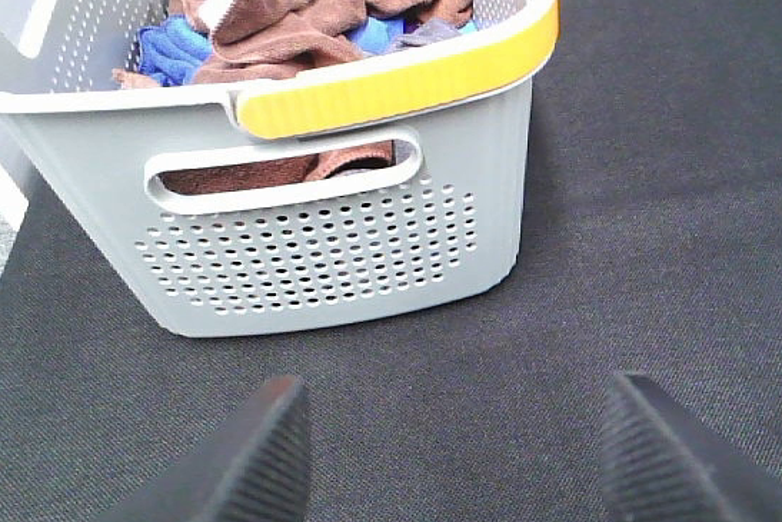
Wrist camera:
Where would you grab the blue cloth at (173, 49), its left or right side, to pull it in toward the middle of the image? right
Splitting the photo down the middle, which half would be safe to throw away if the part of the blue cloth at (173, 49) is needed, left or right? right
